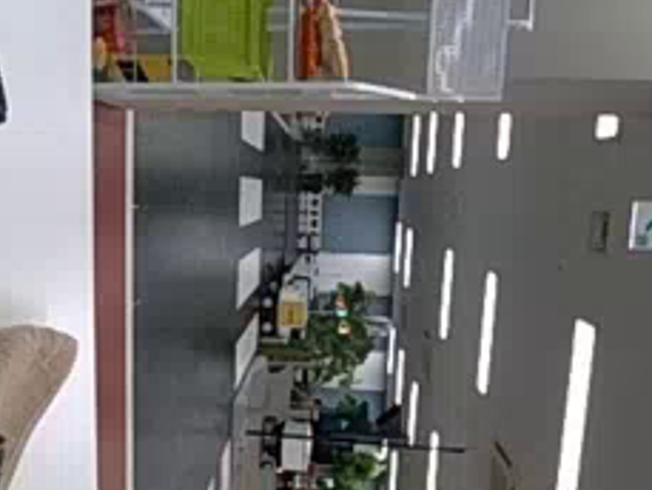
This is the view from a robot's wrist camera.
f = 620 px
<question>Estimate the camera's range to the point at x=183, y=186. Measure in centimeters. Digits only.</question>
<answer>422</answer>
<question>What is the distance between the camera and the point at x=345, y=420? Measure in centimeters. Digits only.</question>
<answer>749</answer>
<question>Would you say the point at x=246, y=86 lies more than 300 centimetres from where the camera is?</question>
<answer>No</answer>
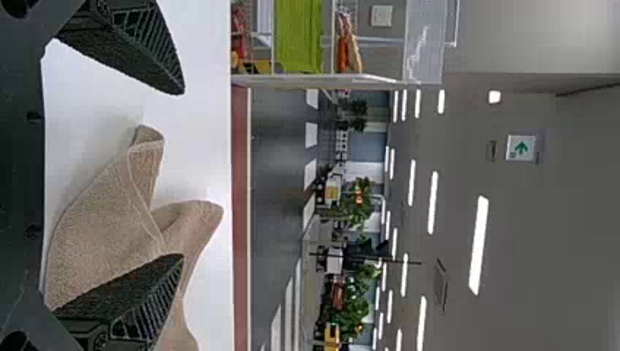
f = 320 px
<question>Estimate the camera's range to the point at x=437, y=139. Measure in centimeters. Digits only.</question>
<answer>644</answer>
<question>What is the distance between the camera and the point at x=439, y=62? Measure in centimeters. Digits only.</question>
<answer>159</answer>
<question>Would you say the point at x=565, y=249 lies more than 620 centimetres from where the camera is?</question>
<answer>No</answer>
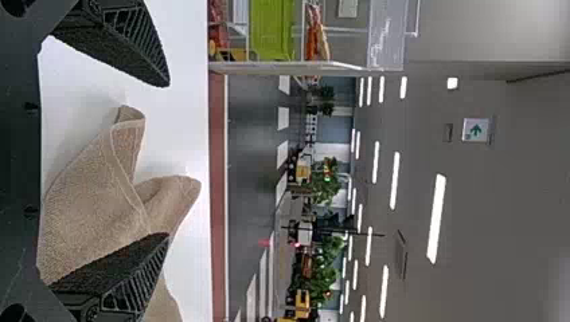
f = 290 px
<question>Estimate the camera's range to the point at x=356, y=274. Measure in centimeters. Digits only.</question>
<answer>877</answer>
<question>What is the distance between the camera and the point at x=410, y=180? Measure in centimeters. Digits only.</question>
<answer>543</answer>
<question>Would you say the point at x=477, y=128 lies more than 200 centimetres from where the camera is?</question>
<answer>Yes</answer>
